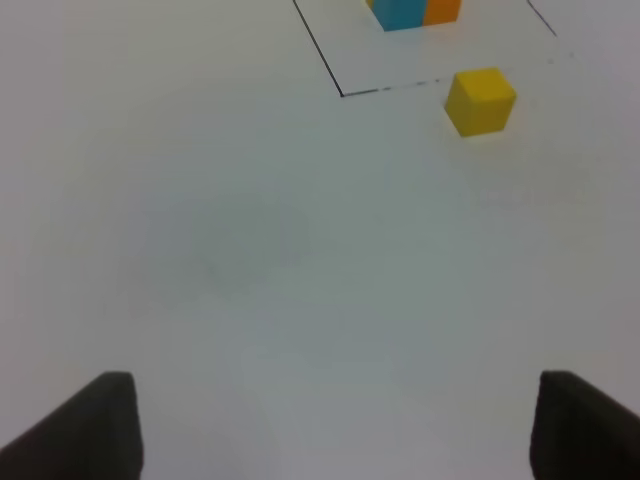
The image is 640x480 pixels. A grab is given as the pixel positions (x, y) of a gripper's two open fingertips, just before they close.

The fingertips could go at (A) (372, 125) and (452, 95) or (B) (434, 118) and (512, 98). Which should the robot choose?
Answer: B

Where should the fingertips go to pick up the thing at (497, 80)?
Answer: [[437, 118], [517, 107]]

